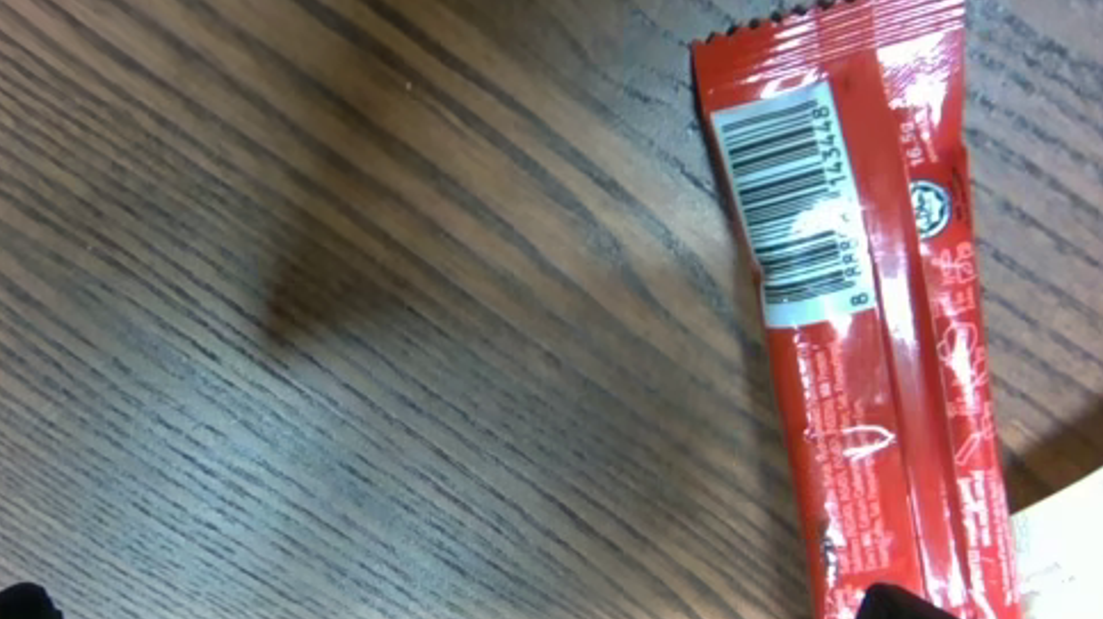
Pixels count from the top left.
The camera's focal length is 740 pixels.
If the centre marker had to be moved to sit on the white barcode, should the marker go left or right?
right

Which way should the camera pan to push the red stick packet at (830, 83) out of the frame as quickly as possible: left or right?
left

